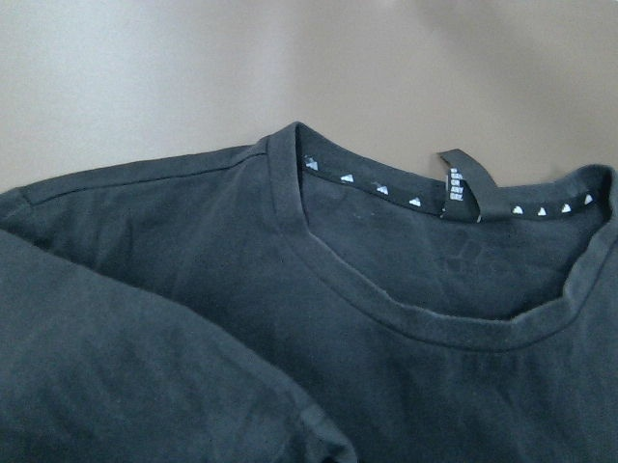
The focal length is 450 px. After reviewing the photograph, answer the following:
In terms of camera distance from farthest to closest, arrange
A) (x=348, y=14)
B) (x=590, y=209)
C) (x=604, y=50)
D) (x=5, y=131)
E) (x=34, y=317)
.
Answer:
(x=604, y=50), (x=348, y=14), (x=590, y=209), (x=5, y=131), (x=34, y=317)

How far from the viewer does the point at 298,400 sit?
0.18 metres

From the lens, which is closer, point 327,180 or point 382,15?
point 327,180

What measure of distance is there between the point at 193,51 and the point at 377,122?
0.414 feet

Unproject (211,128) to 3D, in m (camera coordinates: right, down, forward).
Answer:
(-0.058, -0.063, 0.267)

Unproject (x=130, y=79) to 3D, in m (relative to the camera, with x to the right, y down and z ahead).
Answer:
(-0.108, -0.094, 0.271)

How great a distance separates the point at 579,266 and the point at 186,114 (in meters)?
0.24

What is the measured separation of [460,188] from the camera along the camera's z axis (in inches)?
10.22

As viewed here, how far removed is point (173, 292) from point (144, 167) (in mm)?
76

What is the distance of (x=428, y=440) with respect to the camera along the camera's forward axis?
20.4 cm

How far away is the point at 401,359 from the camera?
0.706 ft

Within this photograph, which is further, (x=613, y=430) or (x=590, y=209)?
(x=590, y=209)

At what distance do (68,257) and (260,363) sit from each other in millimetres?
112

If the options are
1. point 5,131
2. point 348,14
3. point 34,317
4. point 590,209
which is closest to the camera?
point 34,317

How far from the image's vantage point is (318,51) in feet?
1.00

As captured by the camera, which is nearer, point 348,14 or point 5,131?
point 5,131

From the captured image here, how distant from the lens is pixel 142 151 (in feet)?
0.83

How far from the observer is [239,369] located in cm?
18.6

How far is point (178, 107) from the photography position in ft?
0.88

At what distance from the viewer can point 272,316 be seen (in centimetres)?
21.3

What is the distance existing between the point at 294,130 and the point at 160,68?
0.331 ft

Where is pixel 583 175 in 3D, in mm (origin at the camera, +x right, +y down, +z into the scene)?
(173, -37, 282)

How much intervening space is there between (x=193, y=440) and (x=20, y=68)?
0.23 meters
